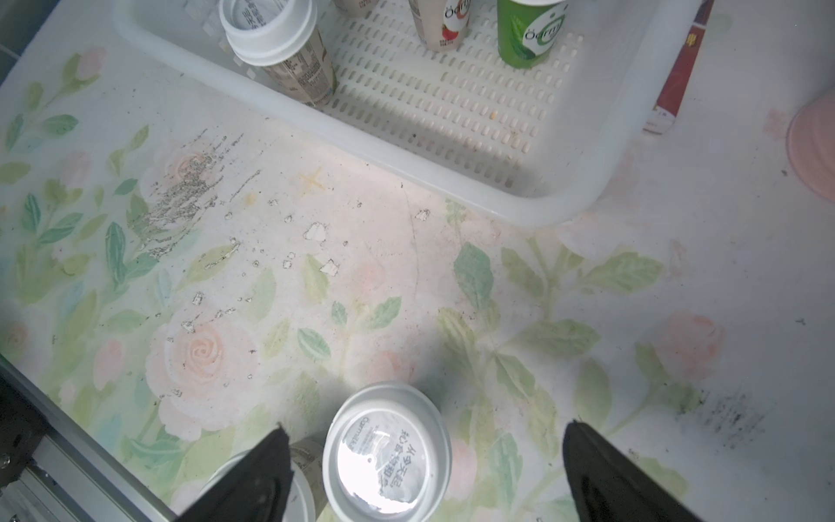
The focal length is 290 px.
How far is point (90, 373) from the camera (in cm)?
27.7
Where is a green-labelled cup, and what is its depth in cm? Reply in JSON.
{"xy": [532, 20], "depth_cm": 21.6}
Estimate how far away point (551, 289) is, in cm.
23.3
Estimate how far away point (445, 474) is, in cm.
15.8
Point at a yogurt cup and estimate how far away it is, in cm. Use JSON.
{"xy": [387, 466], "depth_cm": 16.3}
